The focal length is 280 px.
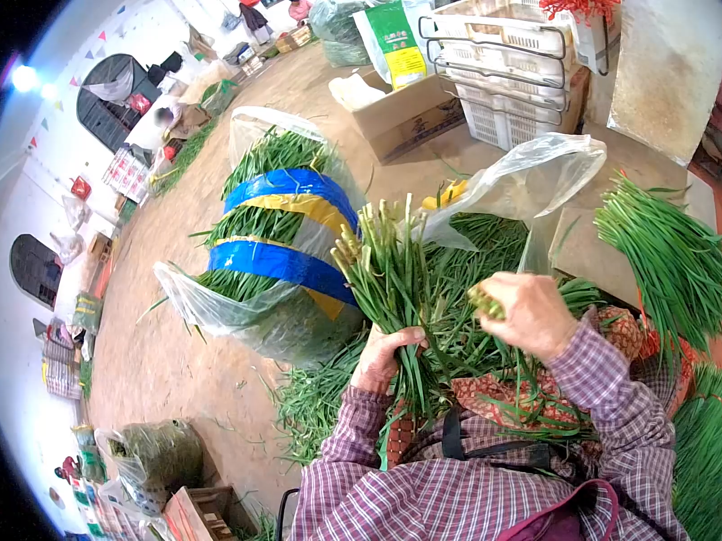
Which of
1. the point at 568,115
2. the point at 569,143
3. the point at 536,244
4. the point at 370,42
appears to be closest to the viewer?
the point at 569,143

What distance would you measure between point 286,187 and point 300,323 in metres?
0.284

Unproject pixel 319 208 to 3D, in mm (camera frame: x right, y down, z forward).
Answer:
(-84, -121, 540)

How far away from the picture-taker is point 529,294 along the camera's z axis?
0.752 feet

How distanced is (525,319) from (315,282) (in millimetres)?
396

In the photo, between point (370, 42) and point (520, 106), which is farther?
point (370, 42)

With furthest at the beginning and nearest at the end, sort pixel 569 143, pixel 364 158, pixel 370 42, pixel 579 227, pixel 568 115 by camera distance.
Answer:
pixel 364 158, pixel 370 42, pixel 568 115, pixel 579 227, pixel 569 143

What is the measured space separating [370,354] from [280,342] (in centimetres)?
31.3

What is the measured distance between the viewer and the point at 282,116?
0.547 m

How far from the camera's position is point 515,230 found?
81.3 cm

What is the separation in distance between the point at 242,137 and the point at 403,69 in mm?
791

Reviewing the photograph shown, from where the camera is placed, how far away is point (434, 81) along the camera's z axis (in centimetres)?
87.4

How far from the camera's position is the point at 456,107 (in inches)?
40.86

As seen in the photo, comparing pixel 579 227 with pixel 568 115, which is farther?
pixel 568 115

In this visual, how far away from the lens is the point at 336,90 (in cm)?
96.9

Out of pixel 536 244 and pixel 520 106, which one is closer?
pixel 536 244

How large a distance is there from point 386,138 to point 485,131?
16.46 inches

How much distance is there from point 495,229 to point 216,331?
2.683 feet

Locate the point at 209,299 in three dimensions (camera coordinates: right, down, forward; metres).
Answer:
(-0.276, 0.051, 0.449)

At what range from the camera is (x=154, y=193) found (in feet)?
9.407

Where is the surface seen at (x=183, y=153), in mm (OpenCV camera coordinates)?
(-2406, -1515, 2884)

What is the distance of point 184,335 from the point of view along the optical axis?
140.7 centimetres

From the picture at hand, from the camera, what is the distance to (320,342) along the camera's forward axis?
0.670 meters
